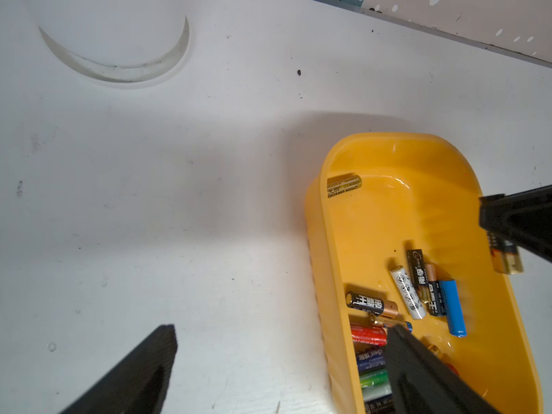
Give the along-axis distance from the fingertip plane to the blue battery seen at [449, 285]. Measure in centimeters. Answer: 10.8 cm ahead.
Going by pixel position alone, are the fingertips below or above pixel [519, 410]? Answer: In the picture, the fingertips are above pixel [519, 410].
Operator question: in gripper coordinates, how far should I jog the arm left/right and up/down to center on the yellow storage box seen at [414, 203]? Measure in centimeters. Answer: Shift 15.3 cm right and 3.2 cm down.
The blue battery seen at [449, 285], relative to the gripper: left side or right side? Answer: Going by the photo, right.
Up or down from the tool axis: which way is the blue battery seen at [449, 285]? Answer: It's down in the gripper's frame.
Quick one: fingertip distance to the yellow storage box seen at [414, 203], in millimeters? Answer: 235 mm, roughly.
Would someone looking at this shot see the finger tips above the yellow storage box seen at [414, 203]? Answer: No.
